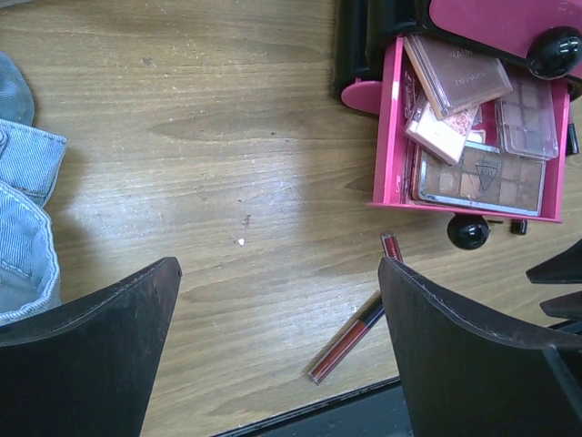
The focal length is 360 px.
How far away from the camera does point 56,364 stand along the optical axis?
0.243ft

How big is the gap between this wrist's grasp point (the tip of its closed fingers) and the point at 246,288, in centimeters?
15.6

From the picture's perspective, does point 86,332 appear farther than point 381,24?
No

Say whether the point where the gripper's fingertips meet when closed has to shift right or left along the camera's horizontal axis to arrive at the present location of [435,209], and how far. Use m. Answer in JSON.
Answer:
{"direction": "right", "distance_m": 0.105}

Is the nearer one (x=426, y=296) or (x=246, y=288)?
(x=426, y=296)

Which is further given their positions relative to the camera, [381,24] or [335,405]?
[335,405]

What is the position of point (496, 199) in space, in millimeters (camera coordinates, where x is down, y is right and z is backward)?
(-19, 166, -290)

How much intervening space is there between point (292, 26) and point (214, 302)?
264mm

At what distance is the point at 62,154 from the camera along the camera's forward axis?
0.763 feet

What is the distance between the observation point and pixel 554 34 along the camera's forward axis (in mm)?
217

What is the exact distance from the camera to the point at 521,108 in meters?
0.291

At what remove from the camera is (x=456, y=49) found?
0.824ft

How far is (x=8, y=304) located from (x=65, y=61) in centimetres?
18.3

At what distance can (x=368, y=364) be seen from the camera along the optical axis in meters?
0.326

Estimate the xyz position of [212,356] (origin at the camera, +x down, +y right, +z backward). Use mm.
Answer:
(106, -65, -283)

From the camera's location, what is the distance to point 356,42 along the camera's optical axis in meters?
0.296

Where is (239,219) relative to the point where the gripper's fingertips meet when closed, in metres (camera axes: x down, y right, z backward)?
(-0.021, -0.039, -0.152)

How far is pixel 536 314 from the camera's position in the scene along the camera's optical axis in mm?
400

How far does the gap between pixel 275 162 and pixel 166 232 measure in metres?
0.110

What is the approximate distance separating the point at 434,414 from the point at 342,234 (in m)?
0.241

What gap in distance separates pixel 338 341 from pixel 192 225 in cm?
16.1

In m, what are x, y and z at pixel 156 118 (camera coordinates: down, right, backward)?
(-0.084, -0.111, -0.288)

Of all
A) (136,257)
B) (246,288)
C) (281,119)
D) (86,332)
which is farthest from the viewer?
(281,119)

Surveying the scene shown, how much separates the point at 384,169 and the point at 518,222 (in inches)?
9.47

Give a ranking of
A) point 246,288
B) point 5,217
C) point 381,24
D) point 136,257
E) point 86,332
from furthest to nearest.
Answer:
point 246,288
point 136,257
point 381,24
point 5,217
point 86,332

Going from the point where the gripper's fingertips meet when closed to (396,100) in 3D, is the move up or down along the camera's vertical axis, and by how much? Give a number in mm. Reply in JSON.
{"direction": "up", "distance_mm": 103}

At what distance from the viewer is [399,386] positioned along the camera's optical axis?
1.100 feet
